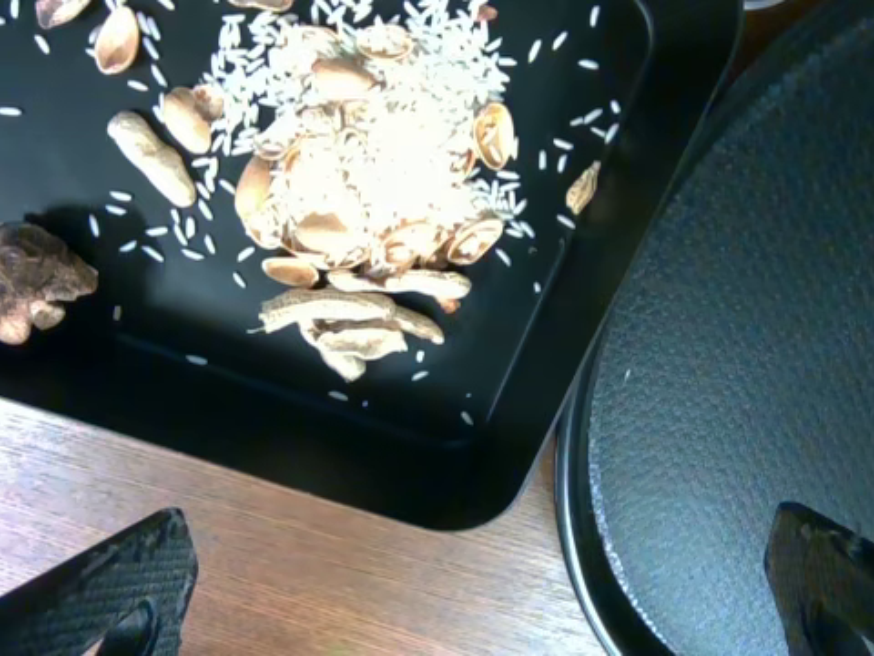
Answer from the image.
* **axial distance tip to the tan-brown food scraps located at (x=357, y=183):** 117 mm
* **the tan-brown food scraps located at (x=357, y=183) lateral side:** left
